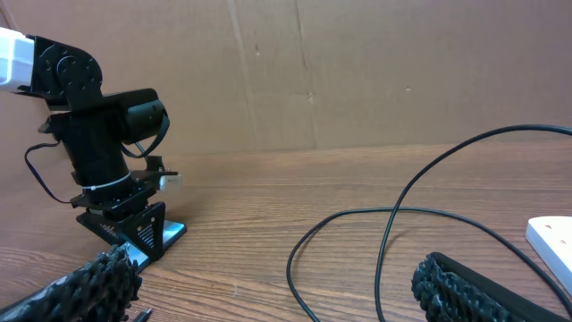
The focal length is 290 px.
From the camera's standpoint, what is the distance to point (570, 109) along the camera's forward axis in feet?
1.552

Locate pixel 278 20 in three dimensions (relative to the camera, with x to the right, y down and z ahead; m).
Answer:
(-0.010, -0.273, 0.565)

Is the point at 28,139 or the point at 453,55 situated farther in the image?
the point at 28,139

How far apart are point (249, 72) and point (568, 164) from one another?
1.860 ft

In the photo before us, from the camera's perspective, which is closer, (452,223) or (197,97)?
(452,223)

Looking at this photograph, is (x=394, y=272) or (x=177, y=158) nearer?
(x=394, y=272)

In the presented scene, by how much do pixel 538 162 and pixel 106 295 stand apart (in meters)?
0.565

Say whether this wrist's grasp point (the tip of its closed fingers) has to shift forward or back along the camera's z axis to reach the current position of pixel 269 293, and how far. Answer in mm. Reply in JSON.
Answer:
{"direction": "forward", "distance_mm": 222}

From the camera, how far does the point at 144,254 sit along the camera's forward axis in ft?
1.281

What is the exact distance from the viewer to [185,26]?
634 millimetres

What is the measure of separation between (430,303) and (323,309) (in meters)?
0.220

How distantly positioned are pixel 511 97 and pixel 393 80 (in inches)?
7.70

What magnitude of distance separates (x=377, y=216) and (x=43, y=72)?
1.389 feet

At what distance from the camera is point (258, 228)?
42.6 cm

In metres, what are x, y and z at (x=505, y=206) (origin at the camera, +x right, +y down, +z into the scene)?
(0.283, 0.059, 0.366)

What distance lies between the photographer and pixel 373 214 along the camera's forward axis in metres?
0.405

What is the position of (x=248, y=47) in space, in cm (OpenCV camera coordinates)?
(-7.5, -23.5, 60.9)

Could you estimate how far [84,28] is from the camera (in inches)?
28.52

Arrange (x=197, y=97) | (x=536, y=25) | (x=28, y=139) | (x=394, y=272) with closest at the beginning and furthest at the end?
(x=394, y=272), (x=536, y=25), (x=197, y=97), (x=28, y=139)

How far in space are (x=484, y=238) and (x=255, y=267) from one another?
0.881ft

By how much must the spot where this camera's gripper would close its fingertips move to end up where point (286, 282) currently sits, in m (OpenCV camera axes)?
(0.004, 0.103, 0.231)

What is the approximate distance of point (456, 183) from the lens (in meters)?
0.429

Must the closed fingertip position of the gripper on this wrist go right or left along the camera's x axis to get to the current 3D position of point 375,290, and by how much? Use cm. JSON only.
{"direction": "right", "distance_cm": 9.4}

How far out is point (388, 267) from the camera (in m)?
0.316

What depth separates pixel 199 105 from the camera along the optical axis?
2.319 ft

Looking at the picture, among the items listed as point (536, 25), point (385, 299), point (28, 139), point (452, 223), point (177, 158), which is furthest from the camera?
point (28, 139)

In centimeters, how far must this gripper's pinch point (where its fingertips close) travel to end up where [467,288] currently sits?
5.2
